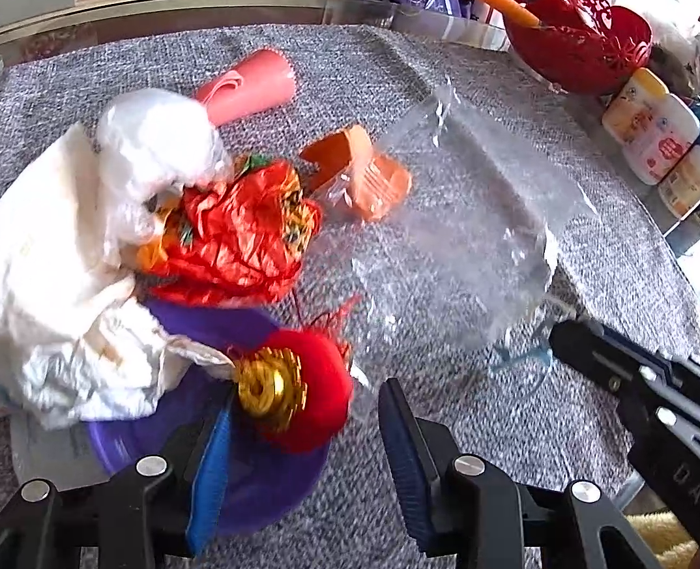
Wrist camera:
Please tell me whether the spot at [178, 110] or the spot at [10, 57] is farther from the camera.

the spot at [10, 57]

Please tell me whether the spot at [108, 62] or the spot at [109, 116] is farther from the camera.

the spot at [108, 62]

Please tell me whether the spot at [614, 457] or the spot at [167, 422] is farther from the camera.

the spot at [614, 457]

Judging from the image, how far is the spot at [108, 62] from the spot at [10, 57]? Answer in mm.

about 1205 mm

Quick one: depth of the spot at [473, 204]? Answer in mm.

about 225 mm

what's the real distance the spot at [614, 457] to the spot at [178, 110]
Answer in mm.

about 243 mm

